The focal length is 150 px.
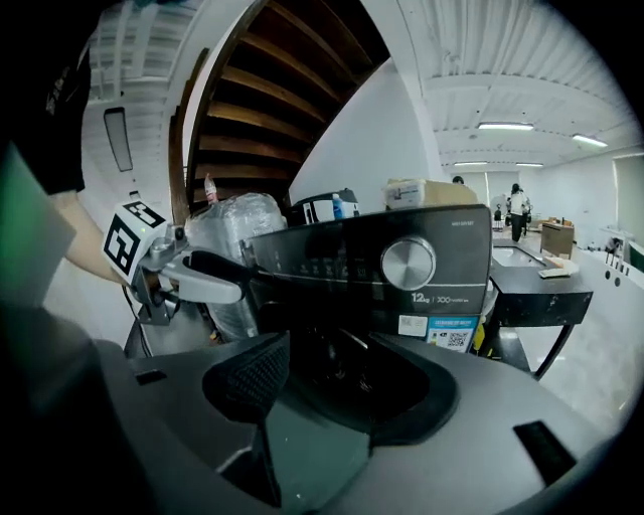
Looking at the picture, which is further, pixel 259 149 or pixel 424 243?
pixel 259 149

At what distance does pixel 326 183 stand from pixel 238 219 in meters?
1.257

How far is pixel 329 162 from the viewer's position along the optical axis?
1572 mm

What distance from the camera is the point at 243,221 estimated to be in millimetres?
753

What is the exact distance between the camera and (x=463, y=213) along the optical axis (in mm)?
132

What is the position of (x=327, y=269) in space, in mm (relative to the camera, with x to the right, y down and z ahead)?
(4, 18, 246)

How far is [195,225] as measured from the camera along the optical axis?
695 mm

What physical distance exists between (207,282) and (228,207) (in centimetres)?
71.2

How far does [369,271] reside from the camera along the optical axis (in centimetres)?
20.6

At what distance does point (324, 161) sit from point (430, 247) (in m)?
1.831

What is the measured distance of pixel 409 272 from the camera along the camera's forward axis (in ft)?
0.535

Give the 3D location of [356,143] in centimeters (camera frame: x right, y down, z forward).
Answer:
(33.3, -121.1, 135.6)

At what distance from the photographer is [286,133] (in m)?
1.224

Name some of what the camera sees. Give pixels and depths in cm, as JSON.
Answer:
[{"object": "blue-and-white sticker", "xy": [447, 331], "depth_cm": 16.3}, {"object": "silver knob", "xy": [409, 265], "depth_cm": 16.1}, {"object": "control panel", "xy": [331, 267], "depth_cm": 24.0}]

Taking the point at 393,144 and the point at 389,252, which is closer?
the point at 389,252

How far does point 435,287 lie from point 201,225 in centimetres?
97.2

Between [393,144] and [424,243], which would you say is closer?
[424,243]

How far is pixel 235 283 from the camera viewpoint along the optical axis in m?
0.172
